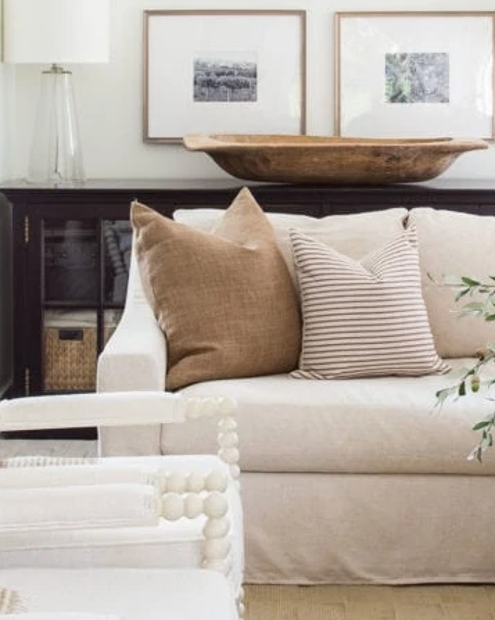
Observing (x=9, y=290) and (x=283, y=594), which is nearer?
(x=283, y=594)

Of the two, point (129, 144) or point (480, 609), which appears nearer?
point (480, 609)

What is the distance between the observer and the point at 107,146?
571 centimetres

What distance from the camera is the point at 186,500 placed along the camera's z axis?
2.31m

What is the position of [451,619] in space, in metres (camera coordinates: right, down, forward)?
(0.44, 0.67, 3.25)

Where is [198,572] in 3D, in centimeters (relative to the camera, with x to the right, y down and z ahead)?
(-7, 39, 226)

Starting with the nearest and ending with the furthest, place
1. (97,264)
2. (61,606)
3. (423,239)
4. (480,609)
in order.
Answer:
(61,606) → (480,609) → (423,239) → (97,264)

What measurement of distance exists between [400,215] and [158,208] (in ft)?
4.43

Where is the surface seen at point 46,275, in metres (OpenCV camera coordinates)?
(-0.69, -0.12, 5.23)

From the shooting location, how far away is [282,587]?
137 inches

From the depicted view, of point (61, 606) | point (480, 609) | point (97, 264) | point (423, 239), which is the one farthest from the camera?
point (97, 264)

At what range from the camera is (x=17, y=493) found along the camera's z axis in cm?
218

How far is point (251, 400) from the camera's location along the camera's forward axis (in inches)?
136

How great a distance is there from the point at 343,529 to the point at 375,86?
256cm

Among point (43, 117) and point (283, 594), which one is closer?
point (283, 594)

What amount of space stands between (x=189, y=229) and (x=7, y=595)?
6.21ft

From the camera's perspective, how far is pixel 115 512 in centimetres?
214

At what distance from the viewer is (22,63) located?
17.8ft

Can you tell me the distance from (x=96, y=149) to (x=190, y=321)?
2.15 m

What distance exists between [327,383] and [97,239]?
71.3 inches

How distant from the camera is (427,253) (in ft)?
13.0

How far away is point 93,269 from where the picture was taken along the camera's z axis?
17.1ft

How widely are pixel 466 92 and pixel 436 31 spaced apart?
0.25 metres
